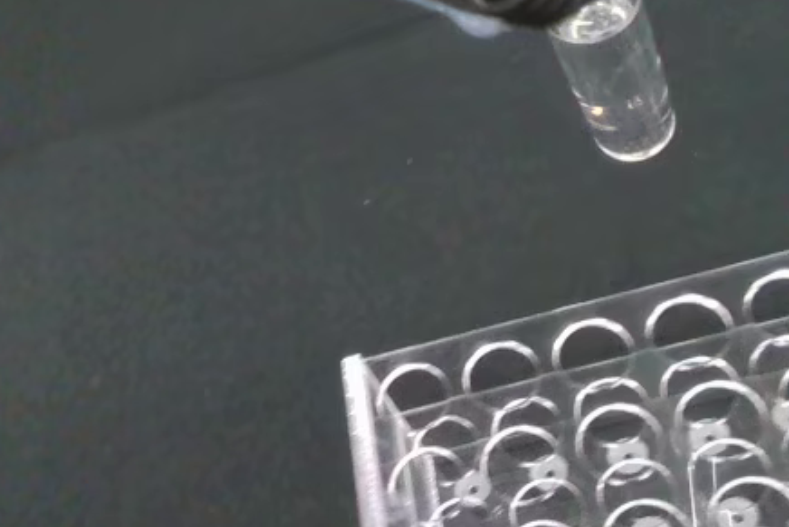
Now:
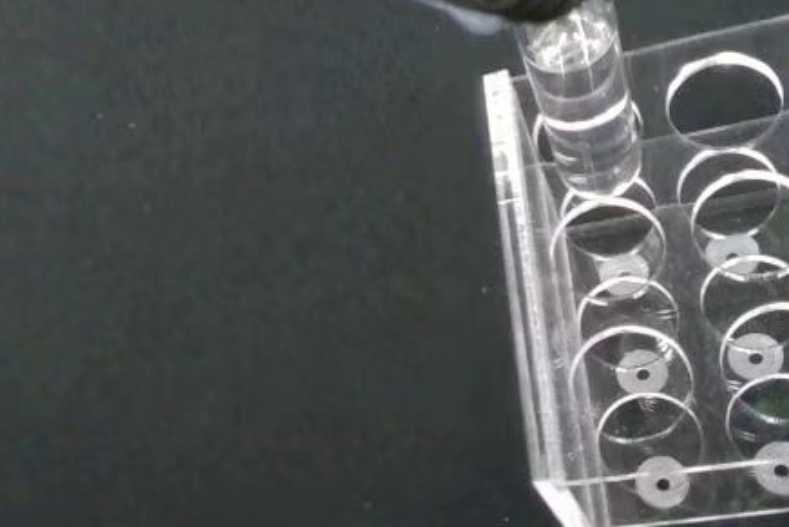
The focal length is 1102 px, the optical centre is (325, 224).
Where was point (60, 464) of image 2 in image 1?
out of view
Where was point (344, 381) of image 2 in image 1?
out of view
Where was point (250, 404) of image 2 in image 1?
out of view
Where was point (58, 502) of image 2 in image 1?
out of view
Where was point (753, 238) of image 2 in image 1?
[563, 460]
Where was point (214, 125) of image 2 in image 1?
[160, 378]
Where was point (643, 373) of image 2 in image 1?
out of view
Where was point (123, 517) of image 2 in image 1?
out of view
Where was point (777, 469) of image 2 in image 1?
out of view
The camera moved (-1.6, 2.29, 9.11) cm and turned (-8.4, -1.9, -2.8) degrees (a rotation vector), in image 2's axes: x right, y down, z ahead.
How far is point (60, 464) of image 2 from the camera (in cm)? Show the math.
Same point in image 1: out of view, so can't triangulate
Estimated depth ≈ 28.9 cm
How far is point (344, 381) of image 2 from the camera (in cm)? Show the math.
Same point in image 1: out of view, so can't triangulate
Estimated depth ≈ 27.3 cm
